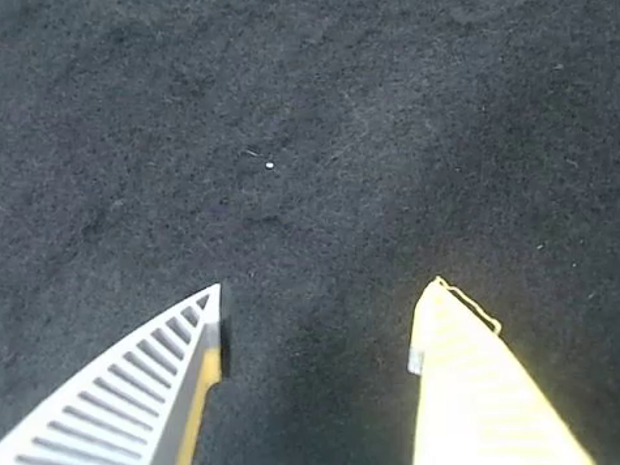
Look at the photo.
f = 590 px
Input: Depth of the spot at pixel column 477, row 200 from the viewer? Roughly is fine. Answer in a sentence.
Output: From the lens, the spot at pixel column 477, row 200 is about 17 centimetres away.
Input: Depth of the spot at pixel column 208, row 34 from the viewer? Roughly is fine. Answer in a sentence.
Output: From the lens, the spot at pixel column 208, row 34 is about 17 centimetres away.
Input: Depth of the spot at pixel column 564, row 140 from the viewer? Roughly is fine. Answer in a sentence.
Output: From the lens, the spot at pixel column 564, row 140 is about 17 centimetres away.
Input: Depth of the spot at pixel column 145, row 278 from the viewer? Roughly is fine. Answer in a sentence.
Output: From the lens, the spot at pixel column 145, row 278 is about 16 centimetres away.
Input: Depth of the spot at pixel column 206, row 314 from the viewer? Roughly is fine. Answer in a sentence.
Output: From the lens, the spot at pixel column 206, row 314 is about 12 centimetres away.
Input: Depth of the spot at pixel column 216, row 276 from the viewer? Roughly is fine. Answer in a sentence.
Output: From the lens, the spot at pixel column 216, row 276 is about 16 centimetres away.
